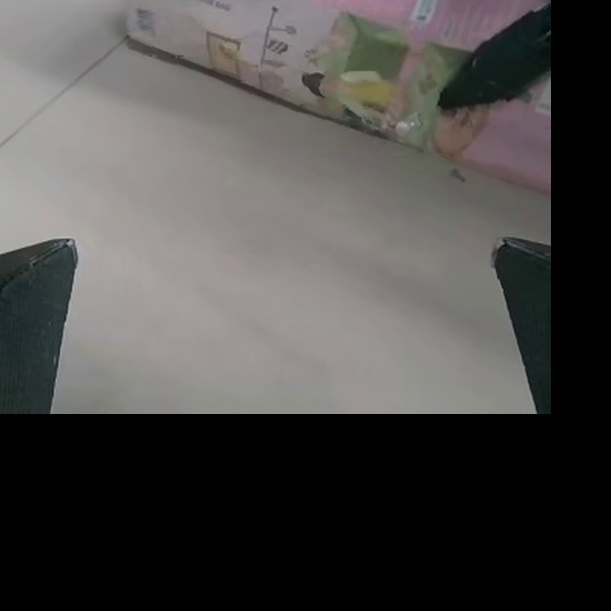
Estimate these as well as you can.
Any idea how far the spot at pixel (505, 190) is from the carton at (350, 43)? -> About 96 mm.
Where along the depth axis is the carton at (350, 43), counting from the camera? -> Depth: 284 mm.
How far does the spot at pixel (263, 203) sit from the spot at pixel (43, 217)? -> That's roughly 99 mm.
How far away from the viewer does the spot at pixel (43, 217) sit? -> Somewhere near 266 mm.
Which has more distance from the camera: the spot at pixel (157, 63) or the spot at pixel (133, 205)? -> It would be the spot at pixel (157, 63).
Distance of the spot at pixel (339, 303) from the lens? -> Close to 239 mm.
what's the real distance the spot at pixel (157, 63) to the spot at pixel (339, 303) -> I'd say 177 mm.
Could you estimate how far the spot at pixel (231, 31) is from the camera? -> 306 mm or so.
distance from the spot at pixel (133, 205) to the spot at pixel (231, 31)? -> ~103 mm
